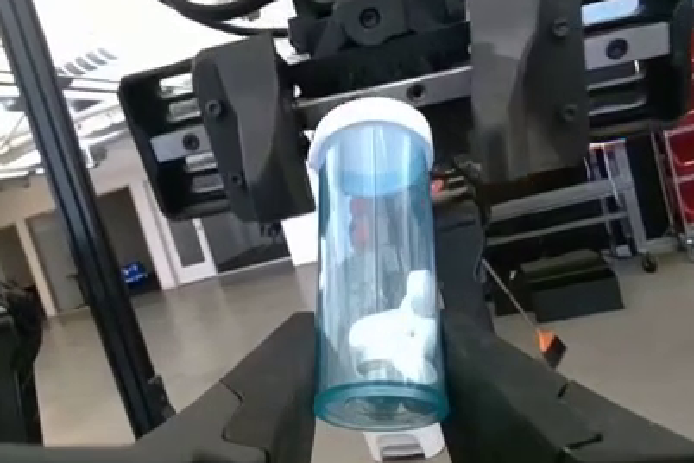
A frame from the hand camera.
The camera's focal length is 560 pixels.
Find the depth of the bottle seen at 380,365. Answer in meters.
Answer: 0.089
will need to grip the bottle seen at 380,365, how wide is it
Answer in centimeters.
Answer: 2.1
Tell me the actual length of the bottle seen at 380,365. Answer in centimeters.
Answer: 6.6
